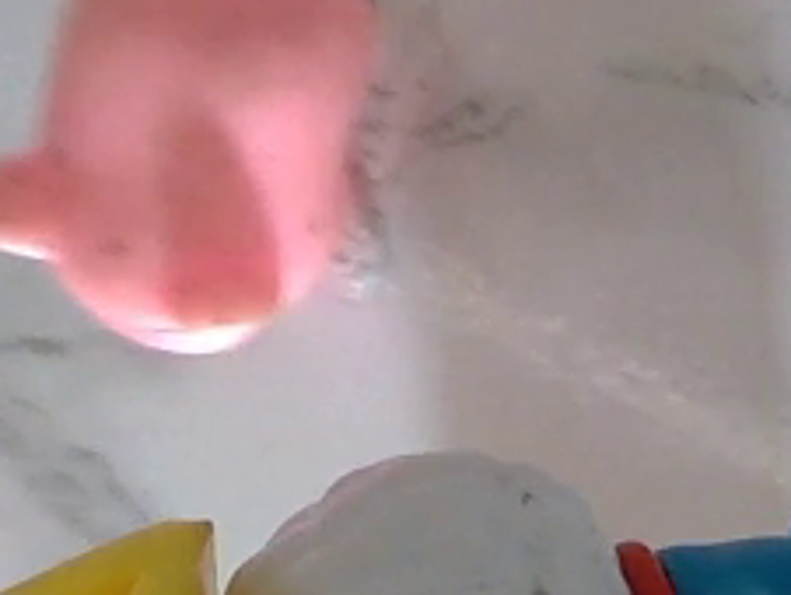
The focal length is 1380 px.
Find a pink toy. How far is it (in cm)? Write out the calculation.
Pixel: (180, 187)
Endpoints: (56, 45), (345, 222)
Size in the image = √((345 − 56)² + (222 − 45)²) = 339 px
Actual size ≈ 3.2 cm
Depth = focal length × actual size / size in the image = 1380 × 3.2 / 339 = 13.0 cm
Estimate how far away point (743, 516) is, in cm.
14.5
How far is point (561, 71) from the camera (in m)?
0.139
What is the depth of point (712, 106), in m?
0.136
